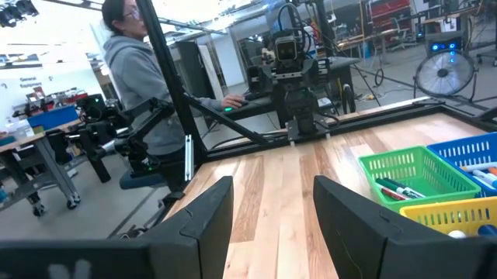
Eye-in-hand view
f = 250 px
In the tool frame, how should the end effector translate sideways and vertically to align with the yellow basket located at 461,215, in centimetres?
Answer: Right 24 cm, down 13 cm
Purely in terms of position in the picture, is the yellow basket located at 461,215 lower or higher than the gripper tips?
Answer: Lower
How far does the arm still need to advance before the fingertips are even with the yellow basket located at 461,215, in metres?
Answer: Approx. 0.15 m
